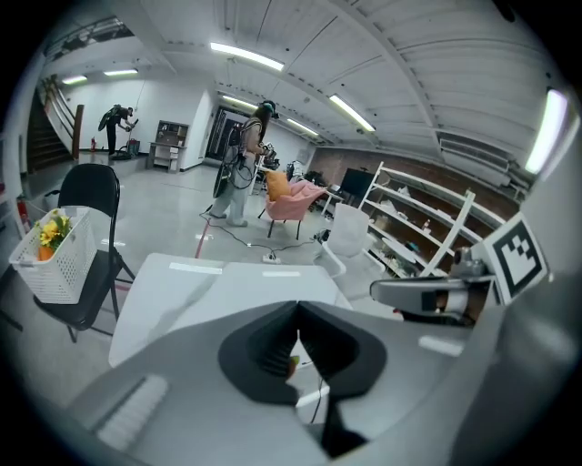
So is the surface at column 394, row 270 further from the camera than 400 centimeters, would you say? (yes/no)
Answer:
No.
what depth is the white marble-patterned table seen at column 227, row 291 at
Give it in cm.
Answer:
It's 49.6 centimeters away.
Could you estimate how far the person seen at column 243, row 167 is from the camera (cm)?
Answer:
Its depth is about 141.3 centimeters.
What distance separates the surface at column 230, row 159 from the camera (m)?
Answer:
1.312 meters from the camera.
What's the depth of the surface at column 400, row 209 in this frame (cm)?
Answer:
Close to 269.4 centimeters.
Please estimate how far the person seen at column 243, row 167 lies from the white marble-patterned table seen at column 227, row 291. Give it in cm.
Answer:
Around 137.2 centimeters, point to point.
